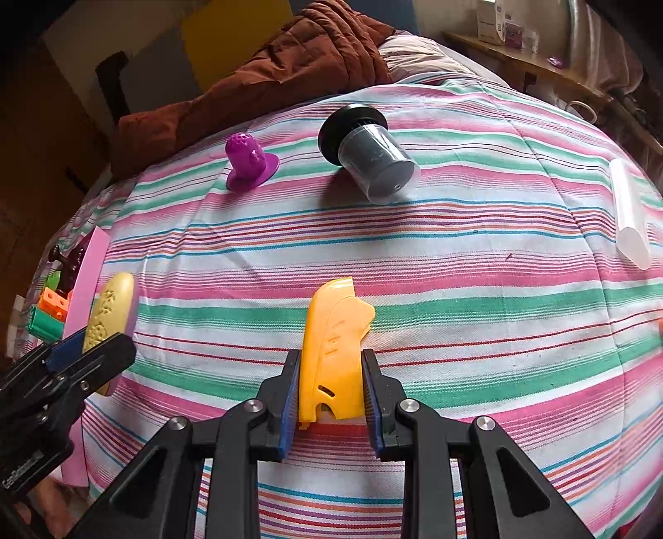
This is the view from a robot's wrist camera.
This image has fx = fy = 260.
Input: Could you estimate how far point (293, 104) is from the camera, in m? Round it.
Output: Approximately 0.28 m.
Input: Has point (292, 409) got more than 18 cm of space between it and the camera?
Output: no
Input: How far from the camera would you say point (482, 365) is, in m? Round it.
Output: Around 0.11 m.
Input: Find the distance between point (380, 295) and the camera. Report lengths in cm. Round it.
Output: It's 14 cm away.
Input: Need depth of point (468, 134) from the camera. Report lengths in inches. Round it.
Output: Roughly 8 in from the viewpoint.
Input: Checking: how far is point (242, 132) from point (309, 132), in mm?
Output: 107 mm or so.
